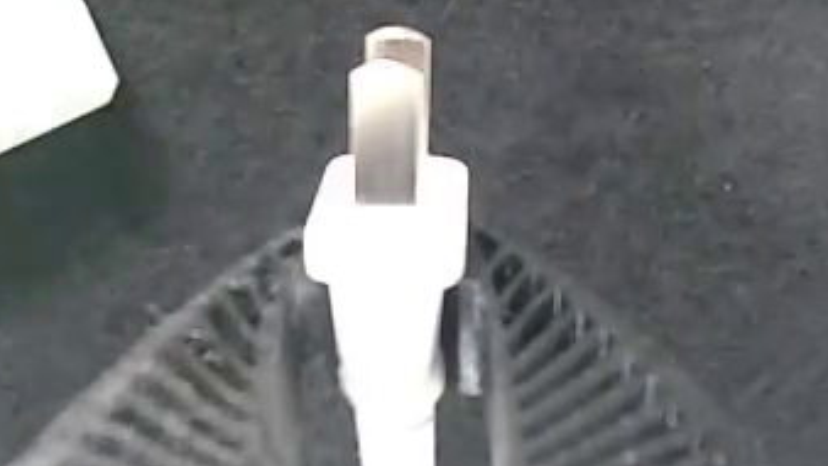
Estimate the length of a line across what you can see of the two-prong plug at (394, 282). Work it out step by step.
Real span ≈ 1.5 cm
Endpoints: (307, 271), (448, 289)
Span in pixels = √((448 - 307)² + (289 - 271)²) = 142 px
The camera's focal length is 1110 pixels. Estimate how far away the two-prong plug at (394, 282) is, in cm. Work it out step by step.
Depth = focal length × real span / span in pixels = 1110 × 1.5 / 142 = 11.7 cm
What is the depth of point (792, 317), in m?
0.157
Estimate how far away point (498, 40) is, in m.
0.155
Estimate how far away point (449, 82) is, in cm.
15.5
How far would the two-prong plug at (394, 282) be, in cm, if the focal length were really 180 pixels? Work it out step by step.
Depth = focal length × real span / span in pixels = 180 × 1.5 / 142 = 1.9 cm
